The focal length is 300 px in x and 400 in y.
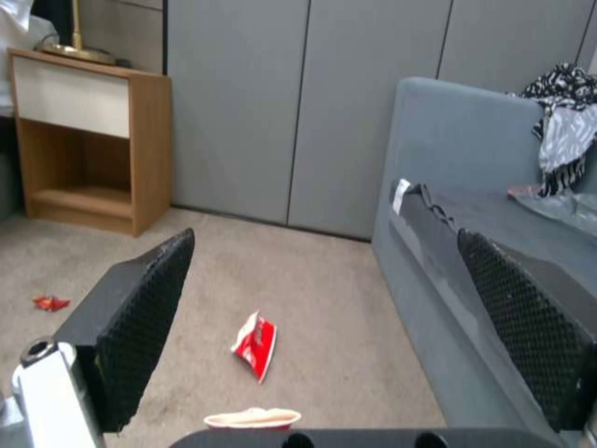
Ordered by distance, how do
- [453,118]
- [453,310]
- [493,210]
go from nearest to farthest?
1. [453,310]
2. [493,210]
3. [453,118]

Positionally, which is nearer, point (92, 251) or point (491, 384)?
point (491, 384)

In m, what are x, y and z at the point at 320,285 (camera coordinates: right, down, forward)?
(0.082, 0.170, 1.110)

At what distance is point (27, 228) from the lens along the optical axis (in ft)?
3.545

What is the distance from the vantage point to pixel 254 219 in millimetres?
1521

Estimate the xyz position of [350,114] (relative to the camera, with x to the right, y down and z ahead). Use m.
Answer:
(0.237, -0.369, 1.375)

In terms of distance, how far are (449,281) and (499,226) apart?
7.05 inches

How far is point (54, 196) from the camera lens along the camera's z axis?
3.872ft

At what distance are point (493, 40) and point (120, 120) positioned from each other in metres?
1.492

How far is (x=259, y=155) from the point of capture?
144.7 centimetres

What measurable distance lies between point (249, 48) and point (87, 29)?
2.238 ft

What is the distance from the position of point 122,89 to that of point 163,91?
0.269 metres

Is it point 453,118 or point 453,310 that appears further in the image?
point 453,118

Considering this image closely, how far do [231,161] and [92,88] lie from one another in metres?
0.590

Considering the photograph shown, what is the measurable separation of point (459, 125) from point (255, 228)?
0.924 meters

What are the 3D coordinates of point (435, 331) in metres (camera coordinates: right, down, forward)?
(0.344, 0.204, 0.755)

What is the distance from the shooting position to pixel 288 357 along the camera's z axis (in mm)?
783

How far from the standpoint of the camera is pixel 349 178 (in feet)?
4.802

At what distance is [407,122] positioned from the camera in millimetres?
1207

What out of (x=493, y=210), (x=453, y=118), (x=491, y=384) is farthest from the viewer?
(x=453, y=118)

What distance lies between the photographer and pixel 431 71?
130.6 cm

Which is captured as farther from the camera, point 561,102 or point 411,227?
point 561,102

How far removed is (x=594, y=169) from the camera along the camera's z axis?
3.612 ft
